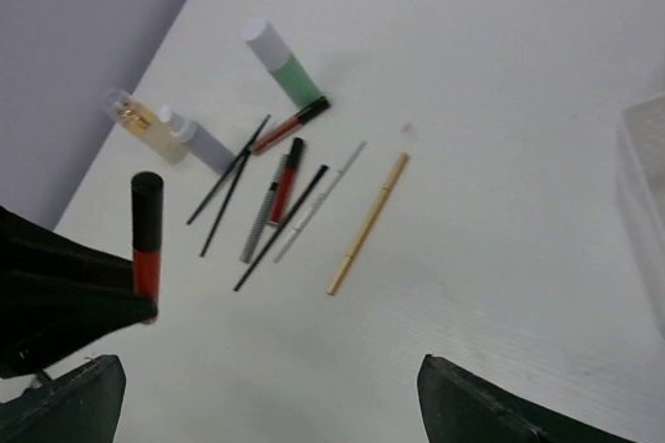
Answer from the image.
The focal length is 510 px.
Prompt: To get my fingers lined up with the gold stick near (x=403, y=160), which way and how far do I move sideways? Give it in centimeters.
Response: 12.6 cm right

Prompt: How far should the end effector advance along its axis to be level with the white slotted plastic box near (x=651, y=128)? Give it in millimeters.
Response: 202 mm

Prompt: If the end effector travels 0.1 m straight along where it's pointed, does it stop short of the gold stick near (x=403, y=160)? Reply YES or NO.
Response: YES

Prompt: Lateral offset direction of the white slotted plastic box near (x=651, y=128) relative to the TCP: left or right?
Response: right

